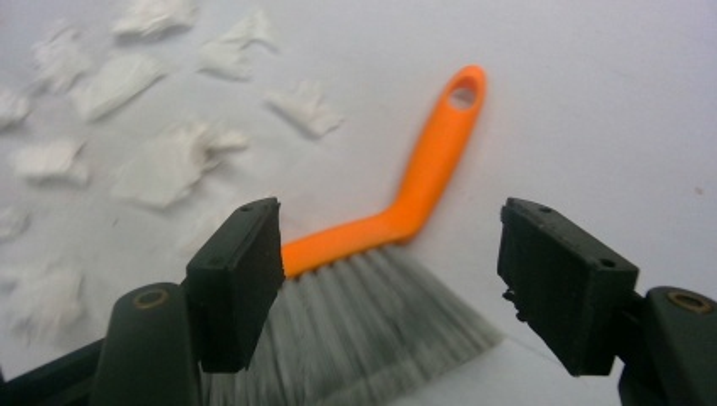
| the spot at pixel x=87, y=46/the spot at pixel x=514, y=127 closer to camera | The spot at pixel x=514, y=127 |
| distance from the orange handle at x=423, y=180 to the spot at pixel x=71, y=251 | 0.19m |
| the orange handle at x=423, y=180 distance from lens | 0.19m |
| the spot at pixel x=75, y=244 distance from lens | 0.19m |
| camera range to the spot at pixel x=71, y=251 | 0.19m |
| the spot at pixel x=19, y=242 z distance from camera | 0.20m |
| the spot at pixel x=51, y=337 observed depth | 0.18m |
